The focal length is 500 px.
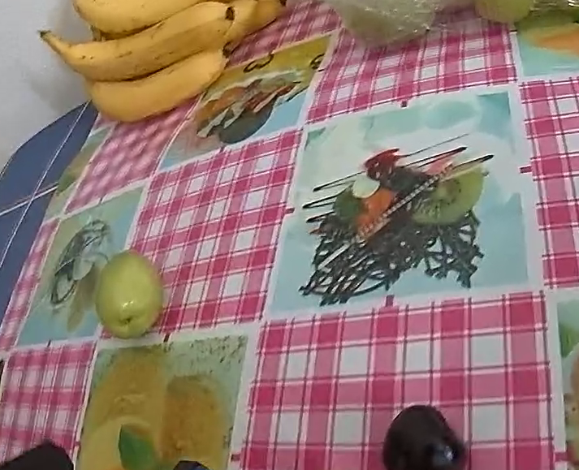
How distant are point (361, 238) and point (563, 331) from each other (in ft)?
0.331

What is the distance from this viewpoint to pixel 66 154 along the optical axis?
520 millimetres

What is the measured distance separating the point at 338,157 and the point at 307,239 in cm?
5.2

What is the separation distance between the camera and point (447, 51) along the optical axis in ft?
0.911

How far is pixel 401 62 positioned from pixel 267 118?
92 mm

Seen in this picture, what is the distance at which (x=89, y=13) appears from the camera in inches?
15.78

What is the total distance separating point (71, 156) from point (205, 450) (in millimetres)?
407

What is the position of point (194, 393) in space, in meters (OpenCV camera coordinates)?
(-0.047, 0.071, 0.224)

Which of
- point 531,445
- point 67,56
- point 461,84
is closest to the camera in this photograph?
point 531,445

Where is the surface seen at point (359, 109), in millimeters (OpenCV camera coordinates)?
(37, -73, 280)

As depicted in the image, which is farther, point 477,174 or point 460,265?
point 477,174

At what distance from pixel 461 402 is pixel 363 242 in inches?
3.52

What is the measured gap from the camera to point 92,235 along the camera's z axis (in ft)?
1.194

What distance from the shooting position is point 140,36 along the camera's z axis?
1.296 feet

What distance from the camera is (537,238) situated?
0.590 ft

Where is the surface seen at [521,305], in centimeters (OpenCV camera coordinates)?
(8.4, 2.5, 16.6)

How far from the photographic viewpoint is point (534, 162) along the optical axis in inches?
7.92

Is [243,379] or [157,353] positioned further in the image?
[157,353]

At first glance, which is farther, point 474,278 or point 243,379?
point 243,379

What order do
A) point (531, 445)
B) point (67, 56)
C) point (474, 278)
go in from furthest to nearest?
point (67, 56) > point (474, 278) > point (531, 445)

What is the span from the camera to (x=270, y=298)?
232 millimetres

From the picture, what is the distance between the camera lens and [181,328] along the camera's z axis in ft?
0.833

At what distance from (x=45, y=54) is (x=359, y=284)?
55.7cm
